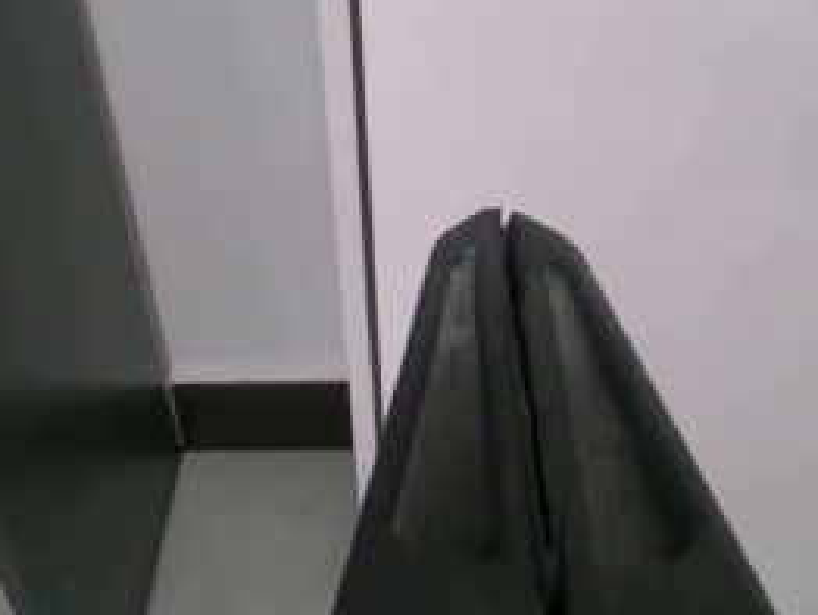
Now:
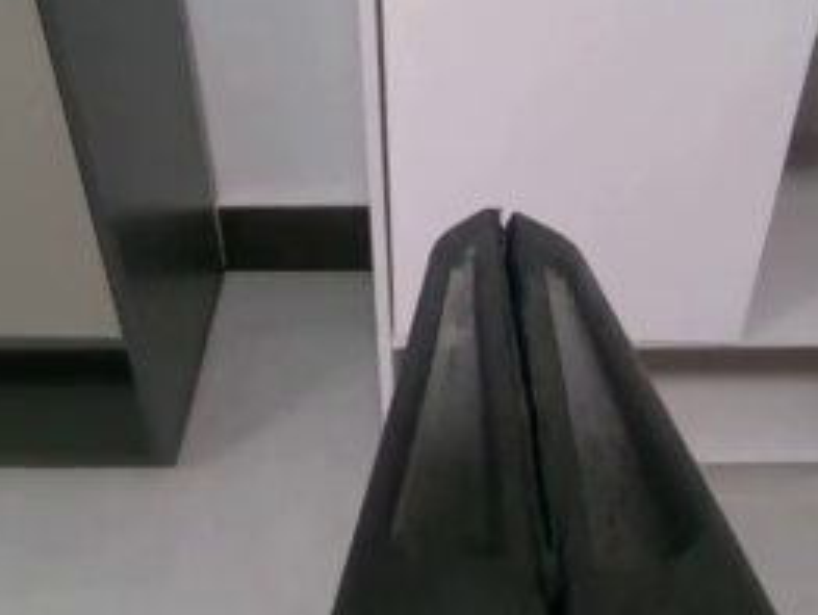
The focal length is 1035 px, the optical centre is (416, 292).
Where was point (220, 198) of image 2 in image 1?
[172, 372]
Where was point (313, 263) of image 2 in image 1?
[292, 443]
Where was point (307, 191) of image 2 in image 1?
[286, 365]
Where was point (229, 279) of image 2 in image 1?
[189, 463]
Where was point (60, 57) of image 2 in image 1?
out of view
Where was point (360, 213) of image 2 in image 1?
[341, 389]
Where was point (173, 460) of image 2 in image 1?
out of view
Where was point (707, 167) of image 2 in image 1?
out of view
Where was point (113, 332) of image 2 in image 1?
out of view
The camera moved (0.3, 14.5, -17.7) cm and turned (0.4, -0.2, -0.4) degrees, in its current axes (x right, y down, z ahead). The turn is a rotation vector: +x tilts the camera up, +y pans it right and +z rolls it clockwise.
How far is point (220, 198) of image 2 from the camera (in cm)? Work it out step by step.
Match in image 1: (172, 372)
Lens distortion: small
With the camera's turn undone = (172, 372) rotated by (-0.4, 0.2, 0.4) degrees = (175, 378)
Parallax in y = 378 - 198 = 180 px
Pixels from centre = 378 - 292 = 86 px
Depth = (focal length * move down - pixels from centre * move ahead) / parallax = (1035 * 14.5 - 86 * (-17.7)) / 180 = (15007.5 - (-1522.2)) / 180 = 16529.7 / 180 = 91.8 cm
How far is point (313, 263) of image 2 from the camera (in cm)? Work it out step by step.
Match in image 1: (292, 443)
Lens distortion: small
With the camera's turn undone = (292, 443) rotated by (-0.4, 0.2, 0.4) degrees = (294, 449)
Parallax in y = 449 - 263 = 186 px
Pixels from centre = 449 - 292 = 157 px
Depth = (focal length * move down - pixels from centre * move ahead) / parallax = (1035 * 14.5 - 157 * (-17.7)) / 186 = (15007.5 - (-2778.9)) / 186 = 17786.4 / 186 = 95.6 cm
